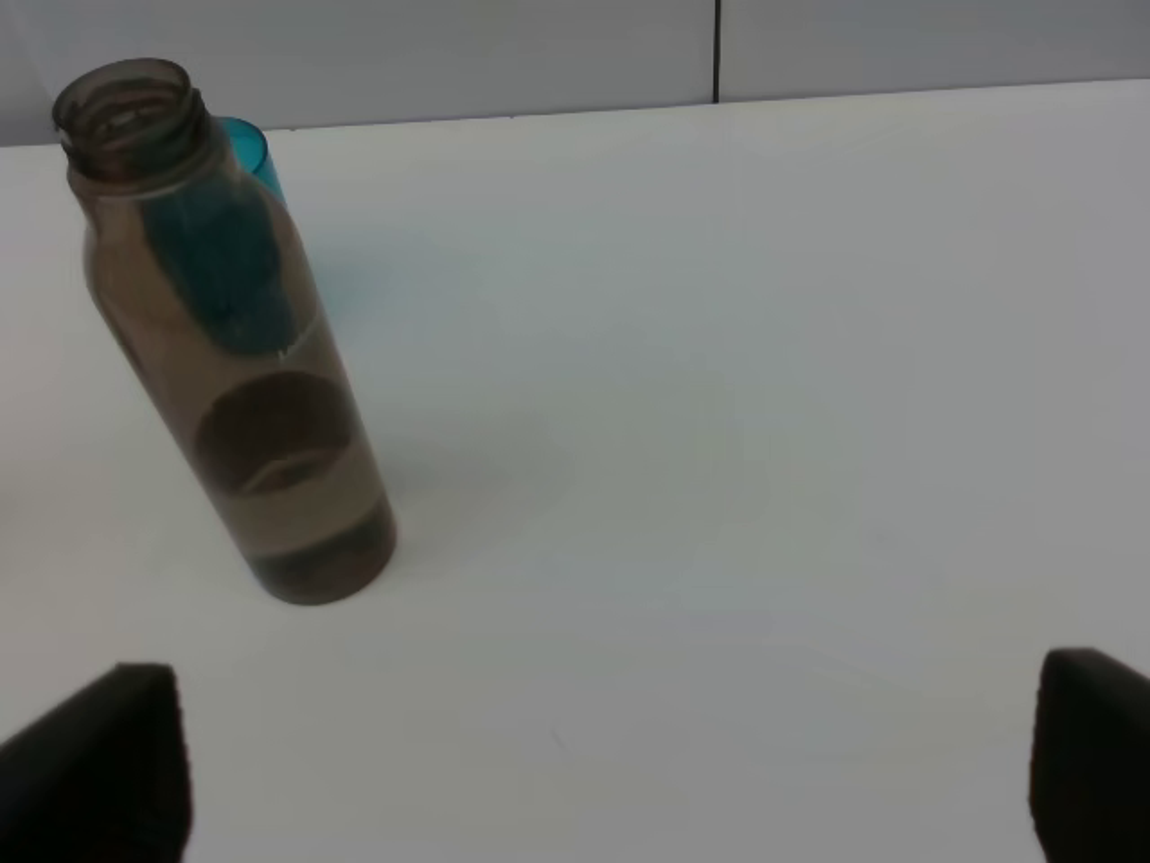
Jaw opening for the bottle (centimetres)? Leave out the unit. 5.8
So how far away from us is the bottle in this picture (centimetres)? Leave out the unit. 32.7
